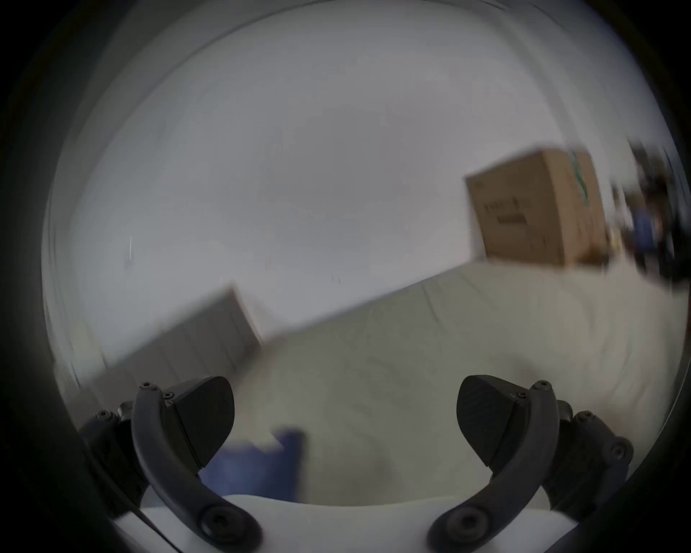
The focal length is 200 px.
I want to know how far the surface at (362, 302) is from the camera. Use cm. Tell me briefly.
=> Approximately 110.1 cm.
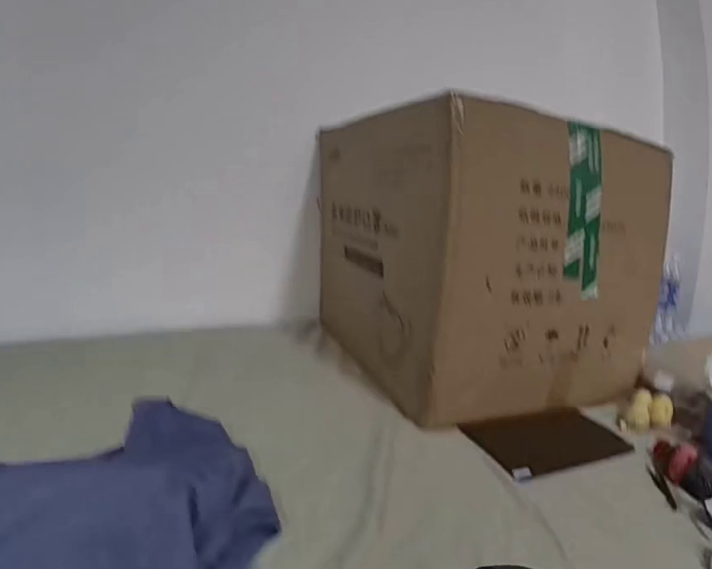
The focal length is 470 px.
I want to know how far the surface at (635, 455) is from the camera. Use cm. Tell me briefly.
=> Approximately 66.7 cm.
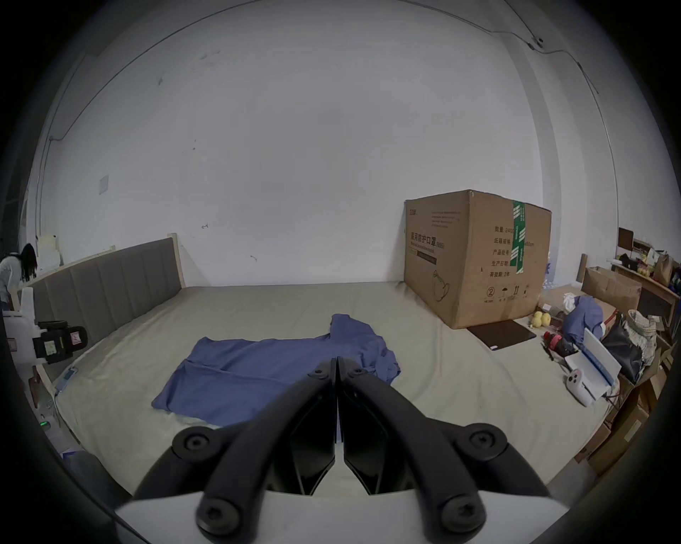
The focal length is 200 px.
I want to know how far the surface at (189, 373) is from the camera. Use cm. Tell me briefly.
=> Approximately 41.5 cm.
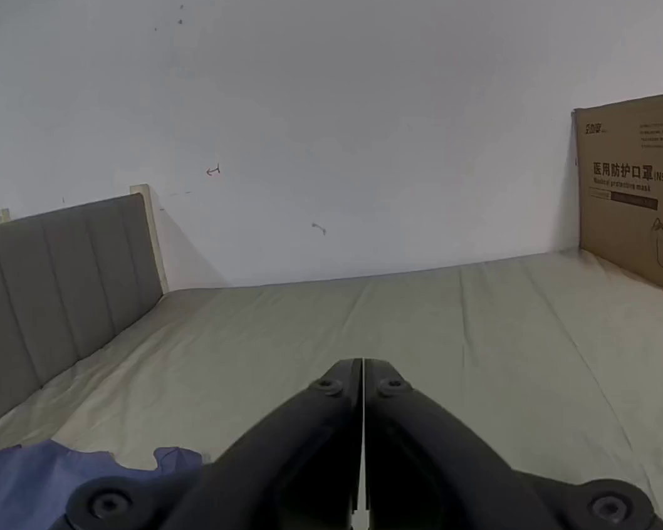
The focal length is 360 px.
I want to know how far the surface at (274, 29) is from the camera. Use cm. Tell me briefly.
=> Approximately 95.1 cm.
